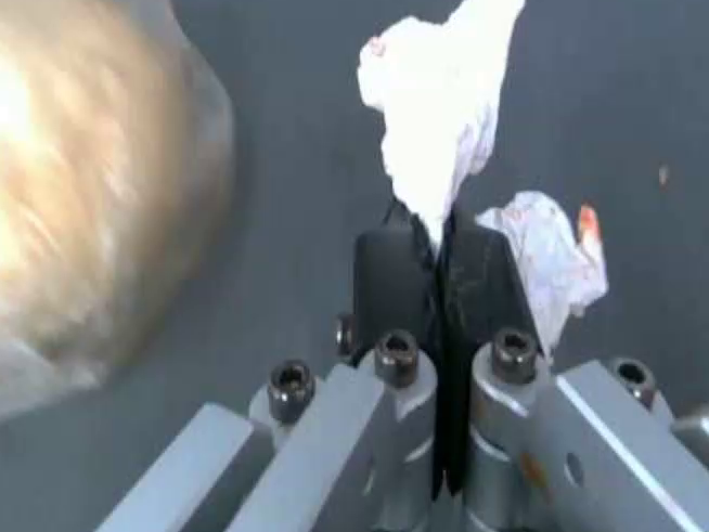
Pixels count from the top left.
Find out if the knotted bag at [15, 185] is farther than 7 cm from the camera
yep
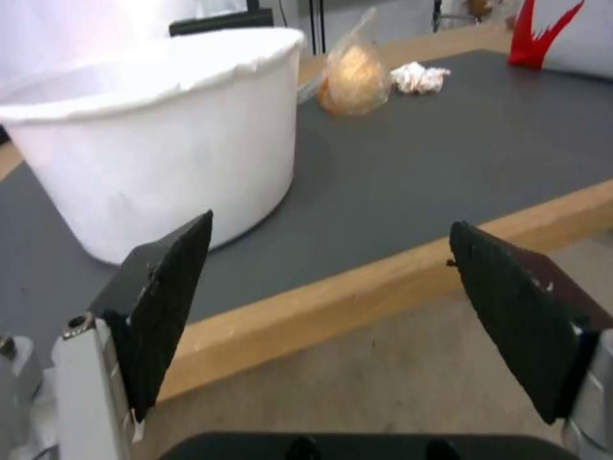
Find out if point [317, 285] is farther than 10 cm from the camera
yep
